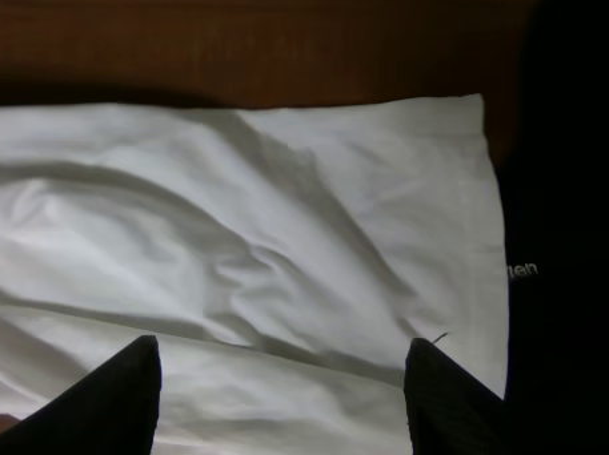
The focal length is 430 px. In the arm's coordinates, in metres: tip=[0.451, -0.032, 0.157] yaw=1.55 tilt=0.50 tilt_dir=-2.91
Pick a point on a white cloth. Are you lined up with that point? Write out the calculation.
White cloth: pixel (277, 237)
Where the gripper would land: (322, 287)
Error right in the picture ≈ -0.028 m
Error up in the picture ≈ 0.029 m
Picture right, in the arm's axes = (cos(yaw), sin(yaw)) = (cos(1.55), sin(1.55)) = (0.021, 1.000)
Picture up, in the arm's axes = (-sin(yaw), cos(yaw)) = (-1.000, 0.021)
Move = error right * picture right + error up * picture up = -0.028 * (0.021, 1.000) + 0.029 * (-1.000, 0.021) = (-0.030, -0.027) m
Target = tip + move = (0.451, -0.032) + (-0.030, -0.027) = (0.421, -0.059) m
Length of the move = sqrt((-0.030)^2 + (-0.027)^2) = 0.040 m
Lined up (within 0.02 m)? 0.040 >= 0.02, so no
